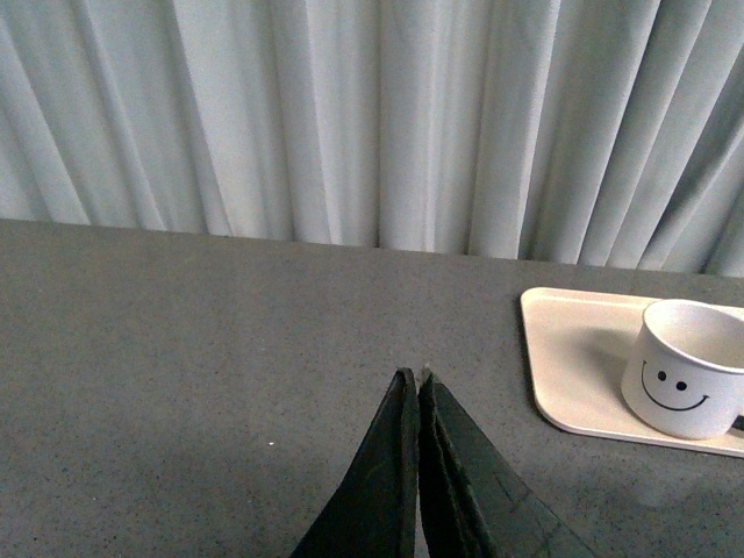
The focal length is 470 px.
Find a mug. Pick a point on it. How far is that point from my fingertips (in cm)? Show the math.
Where the fingertips would meet: pixel (412, 383), depth ~ 10.2 cm
Mug: pixel (682, 378), depth ~ 35.1 cm
Forward = object depth - fingertip depth = 35.1 - 10.2 = 24.9 cm
Right of the fingertips ~ 22.9 cm
Down from the fingertips ~ 4.9 cm
Total distance = sqrt(forward**2 + right**2 + down**2) = sqrt(24.9**2 + 22.9**2 + 4.9**2) = 34.2 cm
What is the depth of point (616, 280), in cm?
61.4
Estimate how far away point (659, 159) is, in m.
0.547
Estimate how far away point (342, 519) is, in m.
0.060
